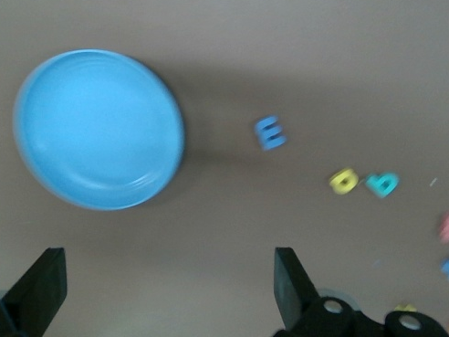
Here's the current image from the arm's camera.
### Width of the blue plate please. In centimetres, please. Number only.
20.2

